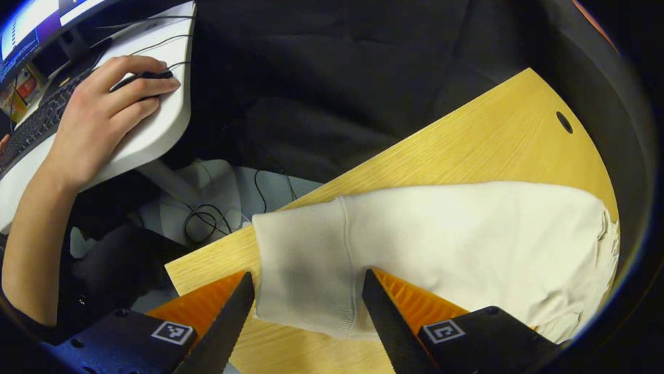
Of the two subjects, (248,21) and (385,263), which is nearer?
(385,263)

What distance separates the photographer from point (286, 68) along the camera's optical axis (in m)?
0.631

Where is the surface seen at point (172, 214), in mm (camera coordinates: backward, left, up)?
(-1021, 838, -175)

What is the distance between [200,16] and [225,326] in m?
0.724

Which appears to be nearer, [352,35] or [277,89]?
[352,35]

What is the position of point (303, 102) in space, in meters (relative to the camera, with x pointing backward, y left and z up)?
(-0.804, 0.102, 0.354)

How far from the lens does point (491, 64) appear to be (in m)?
0.501

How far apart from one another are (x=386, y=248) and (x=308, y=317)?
0.077 metres

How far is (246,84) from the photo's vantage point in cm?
69.8

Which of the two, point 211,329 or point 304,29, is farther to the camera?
point 304,29

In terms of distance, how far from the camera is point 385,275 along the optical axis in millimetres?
138

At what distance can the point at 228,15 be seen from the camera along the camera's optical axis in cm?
40.2

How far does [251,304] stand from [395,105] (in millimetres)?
831

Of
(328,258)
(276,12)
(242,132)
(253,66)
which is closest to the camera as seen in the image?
(328,258)

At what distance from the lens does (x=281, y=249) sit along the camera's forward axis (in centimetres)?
14.8

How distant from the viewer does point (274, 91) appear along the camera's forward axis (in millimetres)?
744

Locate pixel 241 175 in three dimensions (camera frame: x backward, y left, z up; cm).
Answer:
(-108.2, 44.0, 6.4)

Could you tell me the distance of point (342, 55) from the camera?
1.881 feet

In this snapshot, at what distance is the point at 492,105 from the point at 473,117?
0.207 feet

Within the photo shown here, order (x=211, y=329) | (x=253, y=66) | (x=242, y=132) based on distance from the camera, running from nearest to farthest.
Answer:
(x=211, y=329), (x=253, y=66), (x=242, y=132)

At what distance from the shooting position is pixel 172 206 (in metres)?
1.026

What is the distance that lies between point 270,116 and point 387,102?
45.2cm

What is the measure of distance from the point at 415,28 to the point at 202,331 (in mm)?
717
